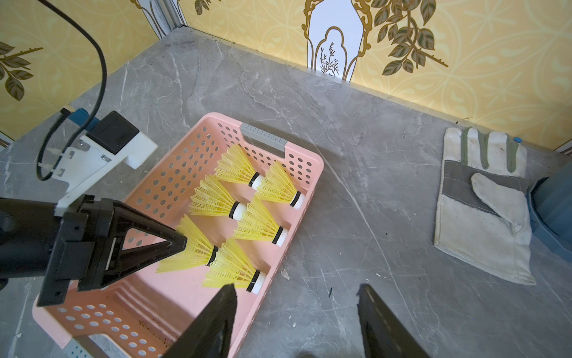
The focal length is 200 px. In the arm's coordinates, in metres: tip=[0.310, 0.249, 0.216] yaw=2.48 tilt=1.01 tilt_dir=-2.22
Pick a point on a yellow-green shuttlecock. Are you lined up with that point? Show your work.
Yellow-green shuttlecock: at (277, 189)
Going straight down, the gripper lands at: (297, 307)
Gap right in the picture ≈ -0.030 m
Gap up in the picture ≈ 0.148 m
Picture right, in the arm's axes = (cos(yaw), sin(yaw)) = (cos(2.48), sin(2.48)) = (-0.789, 0.614)
Picture up, in the arm's axes = (-sin(yaw), cos(yaw)) = (-0.614, -0.789)
Move = gap right × picture right + gap up × picture up = -0.030 × (-0.789, 0.614) + 0.148 × (-0.614, -0.789) = (-0.067, -0.135) m
Goal = tip + move = (0.310, 0.249) + (-0.067, -0.135) = (0.243, 0.114) m
Distance to move = √((-0.067)² + (-0.135)²) = 0.151 m
Lined up (within 0.02 m)? 0.151 ≥ 0.02, so no
